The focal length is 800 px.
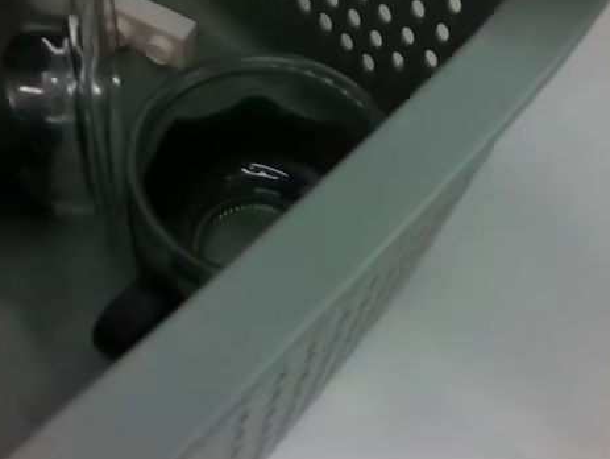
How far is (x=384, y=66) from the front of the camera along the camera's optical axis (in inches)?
9.69

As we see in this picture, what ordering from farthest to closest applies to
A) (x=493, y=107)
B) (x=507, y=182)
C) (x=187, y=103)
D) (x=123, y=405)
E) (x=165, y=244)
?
(x=507, y=182), (x=187, y=103), (x=165, y=244), (x=493, y=107), (x=123, y=405)

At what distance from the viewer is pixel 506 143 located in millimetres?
291

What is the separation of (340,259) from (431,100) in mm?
24

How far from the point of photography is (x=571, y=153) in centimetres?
29.3

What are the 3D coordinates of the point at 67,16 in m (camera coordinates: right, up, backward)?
(-0.058, 0.052, -0.201)

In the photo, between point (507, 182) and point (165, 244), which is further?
point (507, 182)

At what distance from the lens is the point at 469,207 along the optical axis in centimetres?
27.5

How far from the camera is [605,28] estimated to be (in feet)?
1.07

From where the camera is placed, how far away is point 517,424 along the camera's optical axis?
23.8cm

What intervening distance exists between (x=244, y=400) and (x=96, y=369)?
0.16 m

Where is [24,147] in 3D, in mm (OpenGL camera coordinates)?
(-68, 20, -199)

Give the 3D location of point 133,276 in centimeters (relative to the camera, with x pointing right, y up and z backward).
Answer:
(-5.1, -1.4, -24.0)

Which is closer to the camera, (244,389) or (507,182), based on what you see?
(244,389)

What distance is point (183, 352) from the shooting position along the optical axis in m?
0.07

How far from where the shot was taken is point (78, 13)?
0.662 ft

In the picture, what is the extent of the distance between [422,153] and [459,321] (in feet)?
0.56

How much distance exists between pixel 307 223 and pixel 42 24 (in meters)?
0.14

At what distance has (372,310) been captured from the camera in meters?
0.19

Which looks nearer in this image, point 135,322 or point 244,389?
point 244,389

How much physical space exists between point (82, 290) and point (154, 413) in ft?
0.57

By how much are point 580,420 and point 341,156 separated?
0.11 meters

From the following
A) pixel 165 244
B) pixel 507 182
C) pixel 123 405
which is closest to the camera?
pixel 123 405
